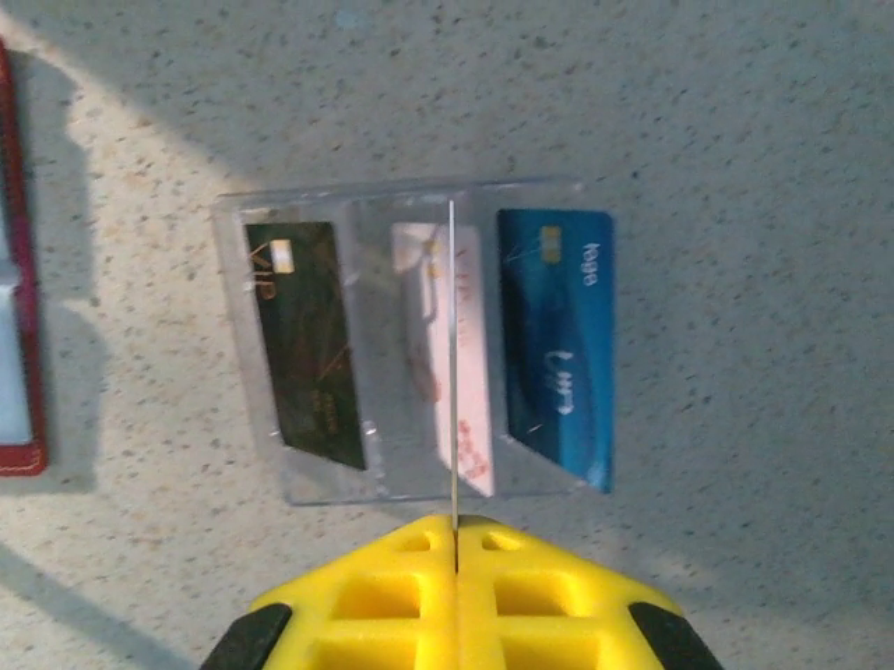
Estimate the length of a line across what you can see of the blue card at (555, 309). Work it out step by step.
True size ~ 8.3 cm
Edge pixels: (555, 210), (555, 462)
Size in the image = 462 - 210 = 252 px
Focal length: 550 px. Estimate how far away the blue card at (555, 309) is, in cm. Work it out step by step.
Distance = focal length * true size / size in the image = 550 * 8.3 / 252 = 18.1 cm
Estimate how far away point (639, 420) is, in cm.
25.2
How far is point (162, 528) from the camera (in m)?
0.23
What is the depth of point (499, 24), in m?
0.20
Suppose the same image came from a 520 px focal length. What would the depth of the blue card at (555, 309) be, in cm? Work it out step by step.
Distance = focal length * true size / size in the image = 520 * 8.3 / 252 = 17.1 cm
